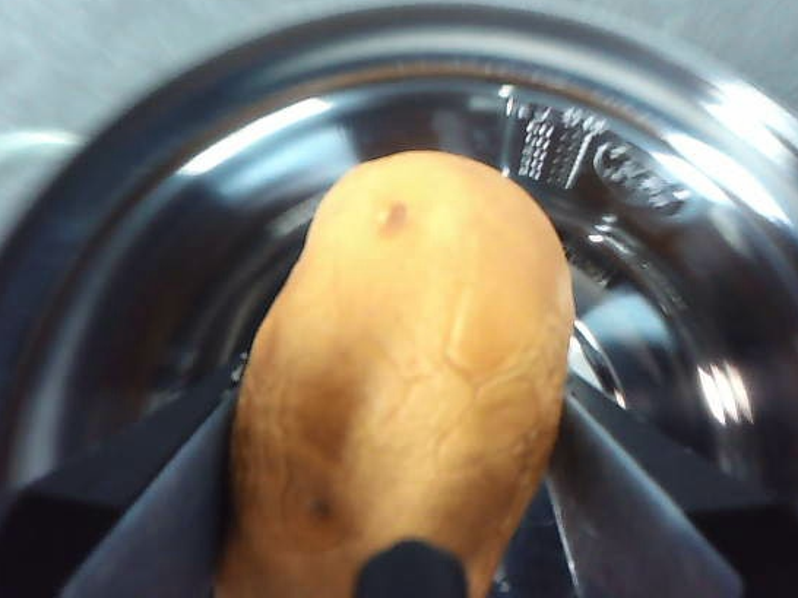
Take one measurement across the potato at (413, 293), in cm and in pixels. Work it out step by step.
Actual span: about 5.9 cm
Edges: (378, 557), (432, 151)
Apparent span = sqrt((432 - 378)^2 + (557 - 151)^2) = 410 px
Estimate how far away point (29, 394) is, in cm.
17.9
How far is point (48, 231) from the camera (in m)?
0.176
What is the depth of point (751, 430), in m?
0.184
